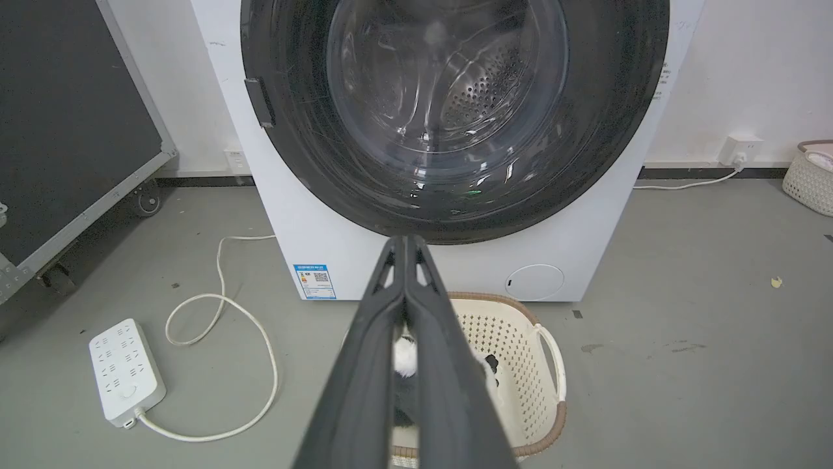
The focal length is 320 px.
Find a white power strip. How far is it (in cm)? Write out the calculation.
Pixel: (131, 388)
Edge pixels: (98, 385), (154, 362)
Size in the image = √((154 - 98)² + (385 - 362)²) = 61 px
True size ≈ 10.7 cm
Distance from the camera = focal length · true size / size in the image = 320 · 10.7 / 61 = 56.1 cm
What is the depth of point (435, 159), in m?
0.511
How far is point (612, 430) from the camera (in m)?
0.505
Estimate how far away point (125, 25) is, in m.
0.873
